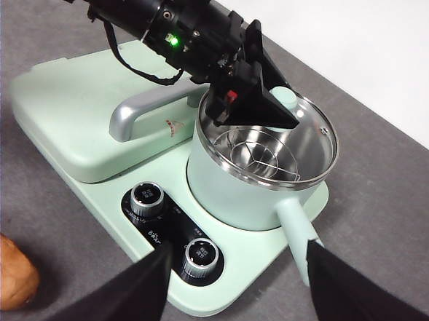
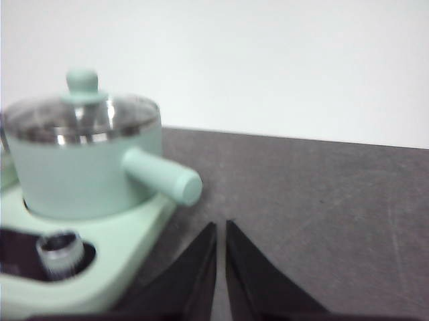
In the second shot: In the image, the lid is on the left.
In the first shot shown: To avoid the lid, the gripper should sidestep left.
